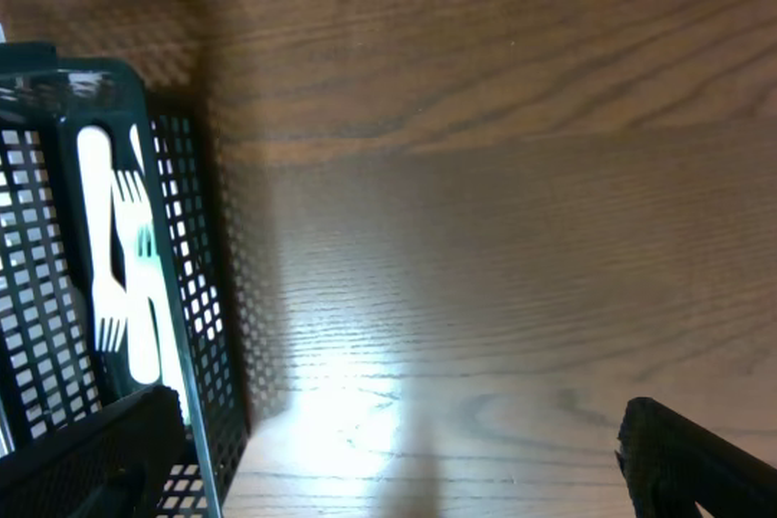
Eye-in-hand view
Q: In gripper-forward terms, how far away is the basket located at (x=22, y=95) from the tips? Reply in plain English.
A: The axial distance from the jaws to the basket located at (x=22, y=95) is 0.201 m.
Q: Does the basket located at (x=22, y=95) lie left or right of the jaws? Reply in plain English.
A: The lateral correction needed for the basket located at (x=22, y=95) is to the left.
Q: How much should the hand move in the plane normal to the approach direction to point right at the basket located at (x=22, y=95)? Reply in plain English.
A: The alignment correction needed for the basket located at (x=22, y=95) in the tool frame is 0.212 m left and 0.046 m up.
